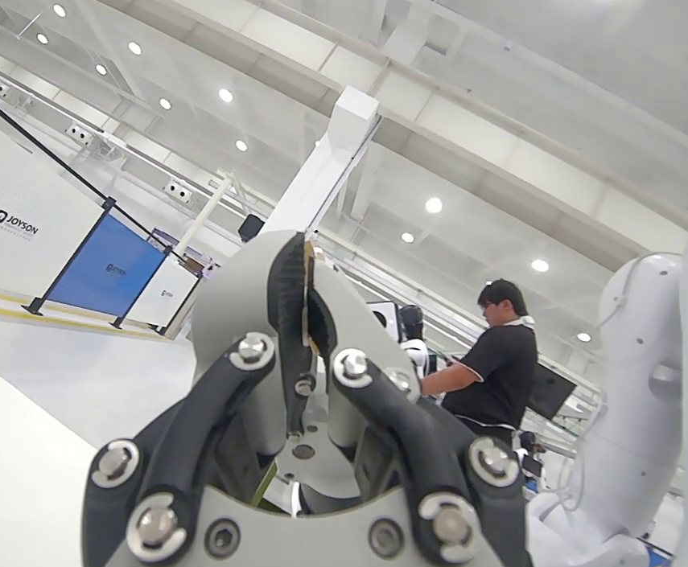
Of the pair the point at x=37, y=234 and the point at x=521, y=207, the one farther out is the point at x=521, y=207.
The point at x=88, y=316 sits 3.80 m from the camera.
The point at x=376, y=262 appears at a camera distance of 6.36 m.
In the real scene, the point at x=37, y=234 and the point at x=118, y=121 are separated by 4.28 m, point to point.
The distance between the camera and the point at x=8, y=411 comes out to 0.51 m.
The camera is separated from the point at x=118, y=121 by 5.91 m.
